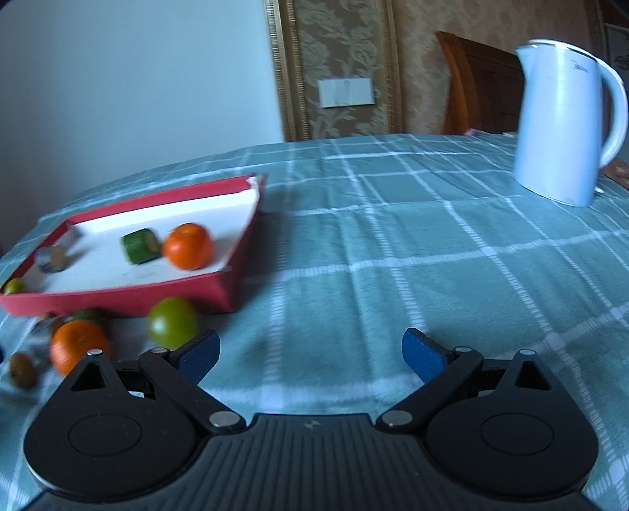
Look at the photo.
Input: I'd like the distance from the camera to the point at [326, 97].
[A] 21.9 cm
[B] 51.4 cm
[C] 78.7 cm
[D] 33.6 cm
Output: C
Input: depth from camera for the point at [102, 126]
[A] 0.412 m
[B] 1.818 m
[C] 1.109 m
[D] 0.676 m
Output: D
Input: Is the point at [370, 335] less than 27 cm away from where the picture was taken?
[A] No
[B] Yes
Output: B
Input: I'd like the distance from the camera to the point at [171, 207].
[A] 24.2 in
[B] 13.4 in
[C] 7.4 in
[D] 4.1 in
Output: B
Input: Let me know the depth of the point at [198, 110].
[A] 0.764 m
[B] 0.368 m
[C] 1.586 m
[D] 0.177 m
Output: A
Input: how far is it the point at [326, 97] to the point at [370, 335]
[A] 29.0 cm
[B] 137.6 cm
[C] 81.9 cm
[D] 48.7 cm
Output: C
